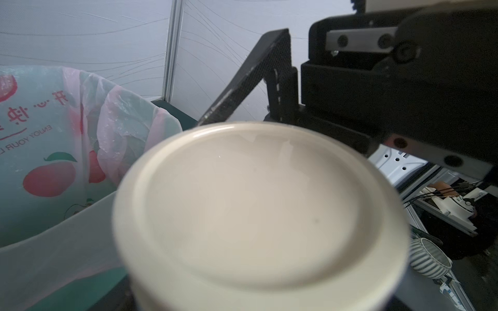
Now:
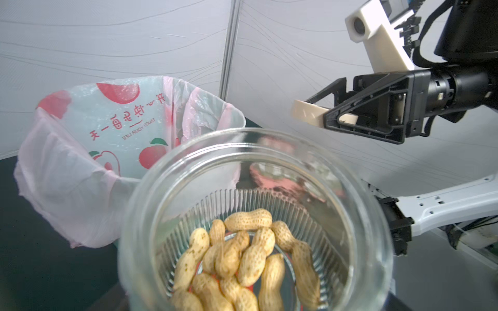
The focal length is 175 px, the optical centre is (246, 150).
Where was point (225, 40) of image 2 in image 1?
[167, 32]
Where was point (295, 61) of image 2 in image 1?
hidden
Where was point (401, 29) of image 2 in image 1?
moved
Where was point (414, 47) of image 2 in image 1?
moved
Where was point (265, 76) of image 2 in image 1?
[214, 76]
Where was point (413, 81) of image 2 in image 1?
moved
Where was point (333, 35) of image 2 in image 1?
hidden
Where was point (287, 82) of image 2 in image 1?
hidden
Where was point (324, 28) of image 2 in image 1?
hidden
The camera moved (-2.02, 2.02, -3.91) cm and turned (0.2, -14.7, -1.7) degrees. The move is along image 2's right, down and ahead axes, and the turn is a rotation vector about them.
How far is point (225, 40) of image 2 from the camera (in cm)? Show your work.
In image 1: (167, 32)
Lens distortion: small, but non-square pixels can throw off triangulation
Estimated depth ≈ 81.0 cm
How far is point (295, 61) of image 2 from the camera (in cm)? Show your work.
In image 1: hidden, so can't triangulate
Estimated depth ≈ 68.8 cm
